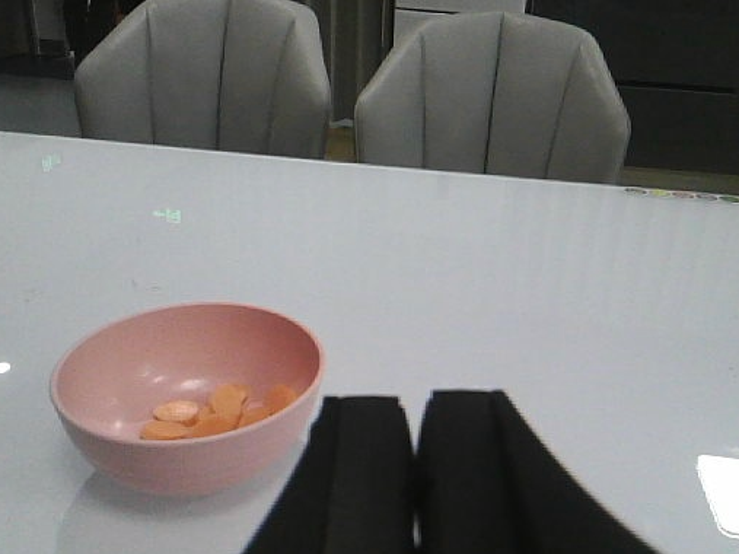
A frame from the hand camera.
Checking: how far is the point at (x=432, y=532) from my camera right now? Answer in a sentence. The distance between the lens and the point at (x=432, y=532) is 9.0 cm.
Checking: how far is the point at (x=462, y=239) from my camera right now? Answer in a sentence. The distance between the lens and the point at (x=462, y=239) is 69.7 cm.
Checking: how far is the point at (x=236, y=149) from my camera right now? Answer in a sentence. The distance between the lens and the point at (x=236, y=149) is 140.4 cm.
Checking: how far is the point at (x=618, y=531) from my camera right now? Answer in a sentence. The distance between the lens and the point at (x=618, y=531) is 8.1 cm.
